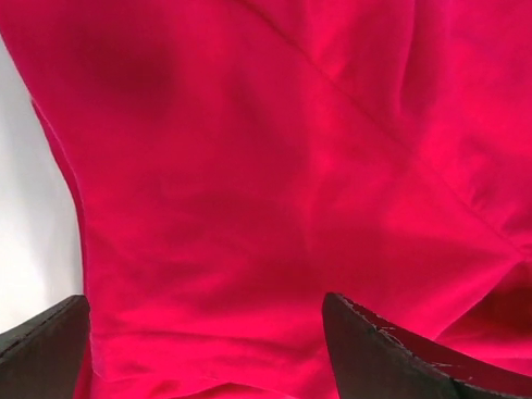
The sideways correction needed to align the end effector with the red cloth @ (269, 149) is 0.8 inches to the right.
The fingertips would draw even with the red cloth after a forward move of 1.2 inches.
